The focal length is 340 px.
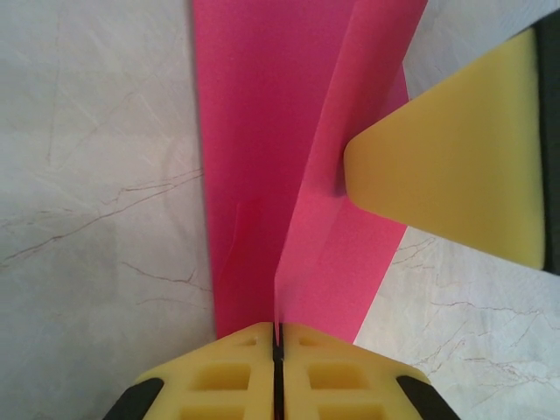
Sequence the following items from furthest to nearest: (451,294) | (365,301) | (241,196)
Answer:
(451,294)
(365,301)
(241,196)

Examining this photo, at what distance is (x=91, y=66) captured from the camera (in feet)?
0.263

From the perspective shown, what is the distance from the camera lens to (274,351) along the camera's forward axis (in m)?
0.073

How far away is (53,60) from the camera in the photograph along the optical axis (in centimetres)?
7.6

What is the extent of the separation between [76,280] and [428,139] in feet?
0.251

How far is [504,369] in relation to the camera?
0.164 meters

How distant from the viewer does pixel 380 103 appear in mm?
133

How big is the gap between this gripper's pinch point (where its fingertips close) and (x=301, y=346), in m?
0.020

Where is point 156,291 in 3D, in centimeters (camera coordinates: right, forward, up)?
(-2.9, 8.2, -1.9)

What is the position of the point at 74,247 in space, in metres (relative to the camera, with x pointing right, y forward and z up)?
(-0.043, 0.074, -0.008)

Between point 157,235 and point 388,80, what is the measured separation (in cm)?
10.9

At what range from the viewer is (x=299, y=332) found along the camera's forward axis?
8.2 centimetres

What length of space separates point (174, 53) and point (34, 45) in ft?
0.104

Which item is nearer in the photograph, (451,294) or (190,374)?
(190,374)

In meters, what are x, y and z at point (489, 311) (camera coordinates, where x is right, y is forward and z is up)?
(0.103, 0.163, -0.048)

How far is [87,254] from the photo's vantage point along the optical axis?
0.247 feet

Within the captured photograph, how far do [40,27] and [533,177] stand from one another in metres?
0.100

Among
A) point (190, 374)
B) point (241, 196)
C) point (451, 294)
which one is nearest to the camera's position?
point (190, 374)

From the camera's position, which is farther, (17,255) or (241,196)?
(241,196)

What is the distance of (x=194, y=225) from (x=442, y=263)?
4.35 inches

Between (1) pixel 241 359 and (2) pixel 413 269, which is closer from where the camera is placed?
(1) pixel 241 359

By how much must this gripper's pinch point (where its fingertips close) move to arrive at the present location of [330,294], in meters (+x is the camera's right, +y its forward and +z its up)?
(0.017, 0.018, 0.008)

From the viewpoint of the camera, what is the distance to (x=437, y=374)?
13.6cm

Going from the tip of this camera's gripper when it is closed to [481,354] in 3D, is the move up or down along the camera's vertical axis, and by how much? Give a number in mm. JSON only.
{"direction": "down", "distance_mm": 30}

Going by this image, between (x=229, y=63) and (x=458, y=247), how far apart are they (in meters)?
0.127

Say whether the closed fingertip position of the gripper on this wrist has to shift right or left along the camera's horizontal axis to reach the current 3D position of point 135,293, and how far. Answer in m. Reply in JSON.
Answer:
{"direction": "left", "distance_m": 0.033}

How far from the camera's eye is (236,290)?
0.304 feet
